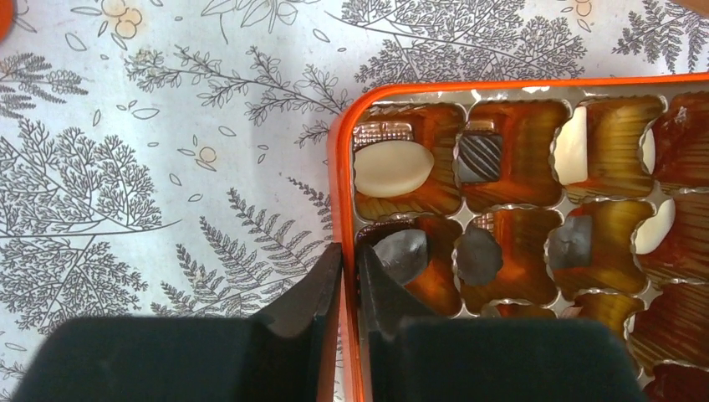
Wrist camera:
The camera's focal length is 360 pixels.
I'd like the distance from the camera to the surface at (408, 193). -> 16.4 cm
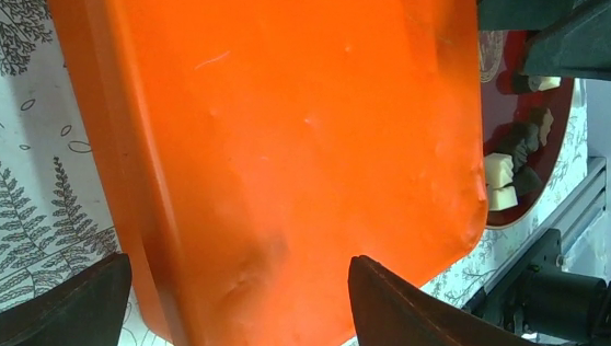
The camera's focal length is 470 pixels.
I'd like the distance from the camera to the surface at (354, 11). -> 18.4 cm
